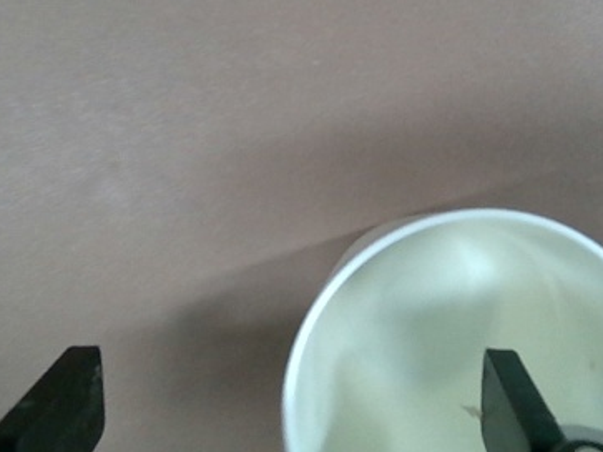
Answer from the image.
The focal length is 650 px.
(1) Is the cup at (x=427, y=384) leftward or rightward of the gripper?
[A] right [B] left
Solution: [A]
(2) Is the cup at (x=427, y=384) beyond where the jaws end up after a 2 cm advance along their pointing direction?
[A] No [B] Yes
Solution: [B]
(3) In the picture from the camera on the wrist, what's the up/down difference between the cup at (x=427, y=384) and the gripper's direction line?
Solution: down: 1.7 cm
